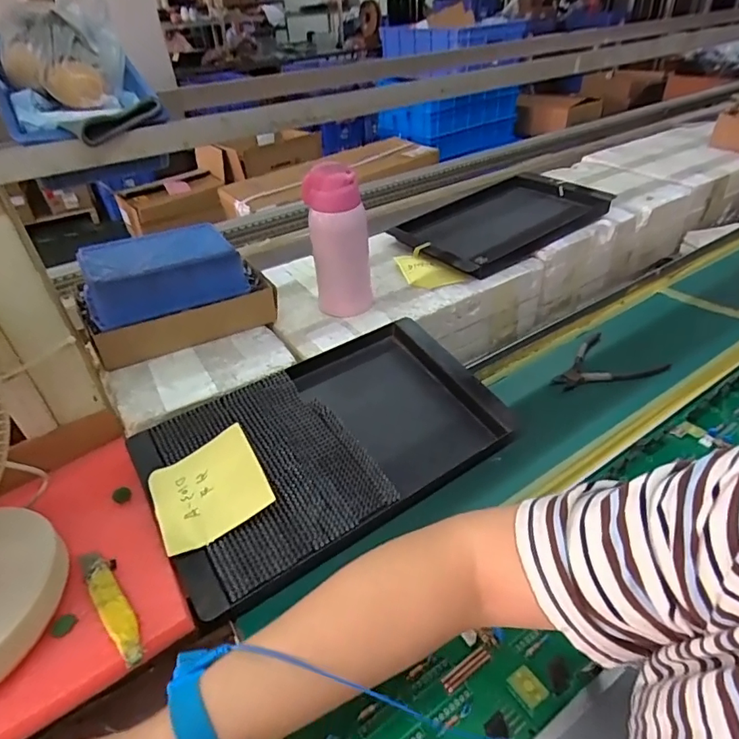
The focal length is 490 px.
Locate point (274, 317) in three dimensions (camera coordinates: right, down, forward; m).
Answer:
(-0.134, -0.073, 0.693)

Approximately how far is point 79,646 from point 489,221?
851 mm

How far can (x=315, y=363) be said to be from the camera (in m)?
0.623

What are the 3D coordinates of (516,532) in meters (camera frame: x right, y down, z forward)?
(0.094, 0.104, 0.315)

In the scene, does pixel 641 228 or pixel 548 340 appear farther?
pixel 641 228

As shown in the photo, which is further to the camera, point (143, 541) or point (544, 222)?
point (544, 222)

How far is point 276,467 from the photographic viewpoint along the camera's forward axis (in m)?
0.496

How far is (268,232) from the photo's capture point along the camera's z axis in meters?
1.214

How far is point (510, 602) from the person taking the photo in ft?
1.052

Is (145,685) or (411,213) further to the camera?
(411,213)

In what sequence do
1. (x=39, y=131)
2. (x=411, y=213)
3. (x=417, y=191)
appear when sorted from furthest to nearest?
(x=417, y=191) > (x=411, y=213) > (x=39, y=131)

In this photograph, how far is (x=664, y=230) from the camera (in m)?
1.010

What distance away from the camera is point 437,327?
2.447 feet

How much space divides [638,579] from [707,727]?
0.063 meters

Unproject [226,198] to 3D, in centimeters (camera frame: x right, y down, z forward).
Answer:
(-39.6, -47.2, 136.1)

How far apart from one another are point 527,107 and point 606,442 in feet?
7.848

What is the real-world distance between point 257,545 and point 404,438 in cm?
20.2

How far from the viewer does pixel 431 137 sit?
2256 millimetres

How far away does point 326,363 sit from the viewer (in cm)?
62.8

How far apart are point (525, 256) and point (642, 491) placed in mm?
605

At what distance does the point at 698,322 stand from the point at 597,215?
0.268 metres

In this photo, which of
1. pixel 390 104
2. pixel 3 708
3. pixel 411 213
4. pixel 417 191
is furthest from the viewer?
pixel 417 191

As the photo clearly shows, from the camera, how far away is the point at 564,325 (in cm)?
74.1
